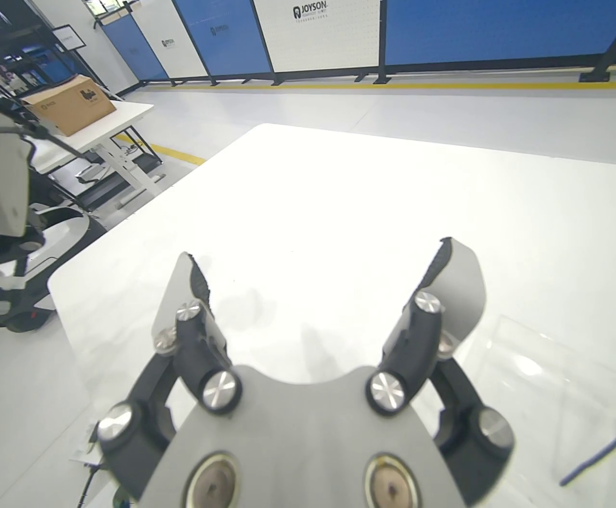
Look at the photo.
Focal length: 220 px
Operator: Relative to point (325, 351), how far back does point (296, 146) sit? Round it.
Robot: Point (296, 146) is farther by 0.25 m.
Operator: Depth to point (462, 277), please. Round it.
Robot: Point (462, 277) sits about 0.08 m away.
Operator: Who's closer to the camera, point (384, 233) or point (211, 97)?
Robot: Point (384, 233) is closest.
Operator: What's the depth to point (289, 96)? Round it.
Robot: It's 2.33 m away.
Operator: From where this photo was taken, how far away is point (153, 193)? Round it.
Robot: Depth: 1.64 m.
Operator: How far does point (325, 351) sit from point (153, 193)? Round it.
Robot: Best guess: 1.98 m.
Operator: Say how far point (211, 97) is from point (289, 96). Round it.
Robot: roughly 1.22 m
